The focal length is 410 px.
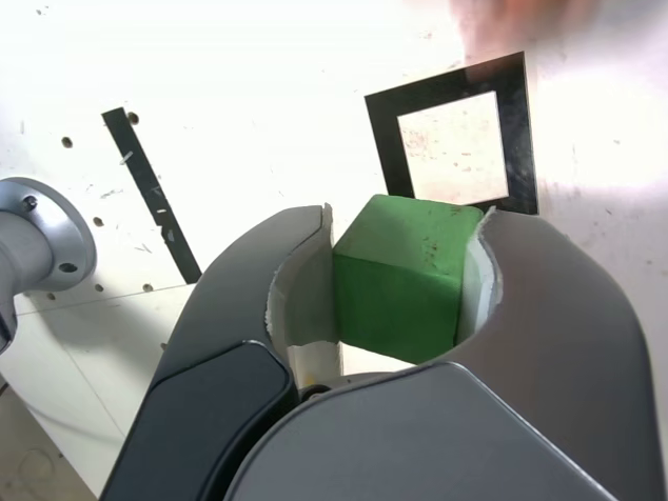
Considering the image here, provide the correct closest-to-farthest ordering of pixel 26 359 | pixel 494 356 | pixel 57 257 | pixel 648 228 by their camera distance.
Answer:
pixel 494 356
pixel 648 228
pixel 57 257
pixel 26 359

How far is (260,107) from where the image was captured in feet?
0.92

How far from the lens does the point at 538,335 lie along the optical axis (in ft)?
0.21

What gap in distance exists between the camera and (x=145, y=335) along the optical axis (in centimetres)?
39.3

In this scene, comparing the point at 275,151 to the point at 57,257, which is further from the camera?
the point at 57,257

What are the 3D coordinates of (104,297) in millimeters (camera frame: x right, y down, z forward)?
(-214, 44, 381)

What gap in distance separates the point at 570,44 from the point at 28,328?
0.53 m

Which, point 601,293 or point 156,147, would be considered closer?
point 601,293

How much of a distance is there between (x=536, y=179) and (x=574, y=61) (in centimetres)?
7.2

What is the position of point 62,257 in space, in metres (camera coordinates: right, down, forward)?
(-0.229, 0.006, 0.344)

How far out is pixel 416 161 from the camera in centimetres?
28.0

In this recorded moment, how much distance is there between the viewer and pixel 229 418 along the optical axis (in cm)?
6.2

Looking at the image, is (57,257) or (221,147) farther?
(57,257)

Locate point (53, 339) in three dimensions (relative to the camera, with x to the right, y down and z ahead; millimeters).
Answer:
(-289, 92, 418)

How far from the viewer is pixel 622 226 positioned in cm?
27.7

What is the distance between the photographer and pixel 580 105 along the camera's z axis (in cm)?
24.9

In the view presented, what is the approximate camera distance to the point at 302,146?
288mm

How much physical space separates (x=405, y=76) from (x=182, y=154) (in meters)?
0.17

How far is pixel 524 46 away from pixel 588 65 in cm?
3.9

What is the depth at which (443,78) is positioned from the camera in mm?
255

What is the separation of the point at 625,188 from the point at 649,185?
0.01 meters

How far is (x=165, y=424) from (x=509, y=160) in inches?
10.44

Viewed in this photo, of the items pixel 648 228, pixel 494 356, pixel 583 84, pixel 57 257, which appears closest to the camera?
pixel 494 356
